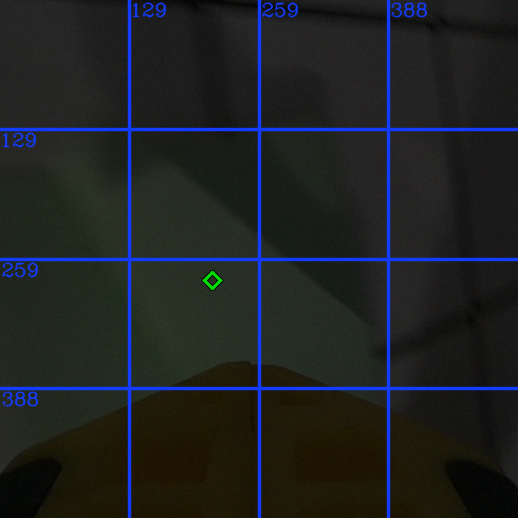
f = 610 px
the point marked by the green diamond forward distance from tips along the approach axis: 4.8 centimetres
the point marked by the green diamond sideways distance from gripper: 0.8 centimetres to the left
